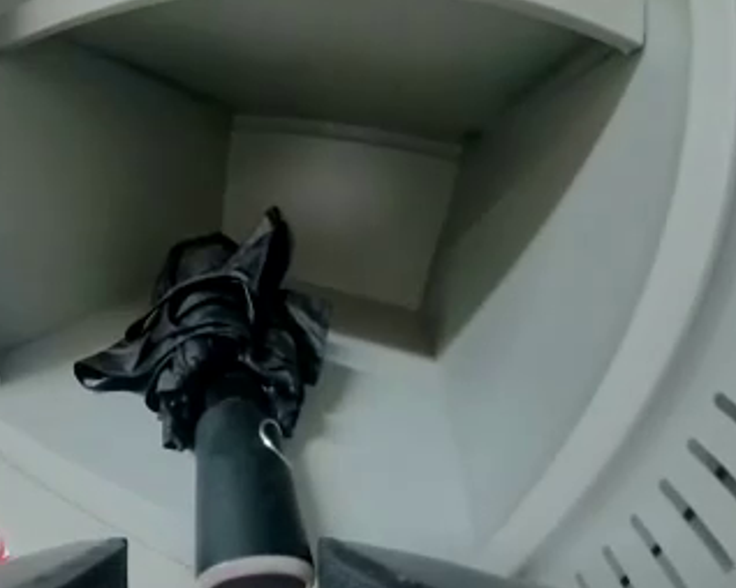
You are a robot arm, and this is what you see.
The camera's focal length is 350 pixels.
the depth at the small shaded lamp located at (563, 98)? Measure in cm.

This image doesn't seem to have a small shaded lamp in it.

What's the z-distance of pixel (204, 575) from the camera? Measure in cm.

7 cm.

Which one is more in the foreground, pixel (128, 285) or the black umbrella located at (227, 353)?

The black umbrella located at (227, 353), it seems.

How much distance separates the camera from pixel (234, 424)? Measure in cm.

It's 10 cm away.

